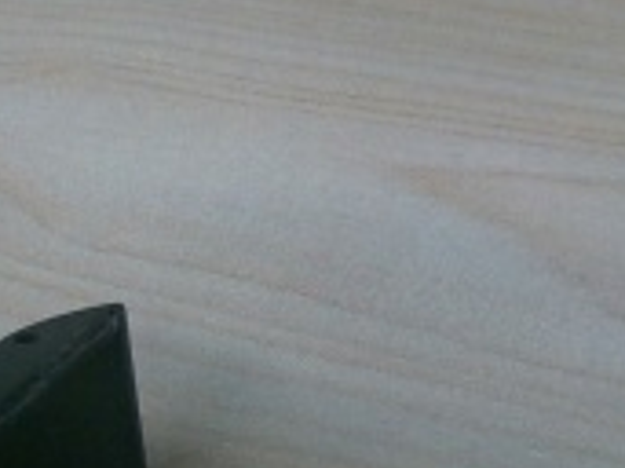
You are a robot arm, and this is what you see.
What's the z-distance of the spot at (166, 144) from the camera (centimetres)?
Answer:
12.5 centimetres
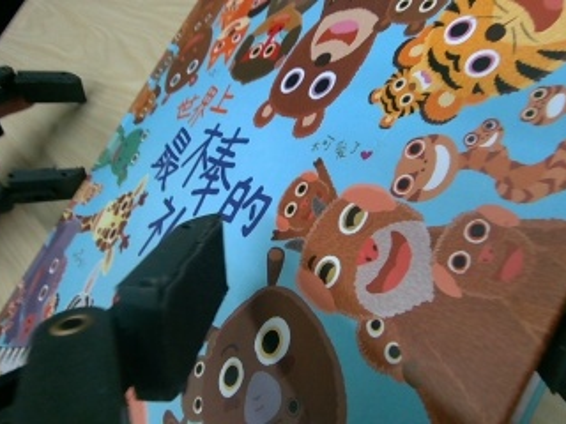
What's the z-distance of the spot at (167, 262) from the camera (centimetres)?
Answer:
8.2 centimetres
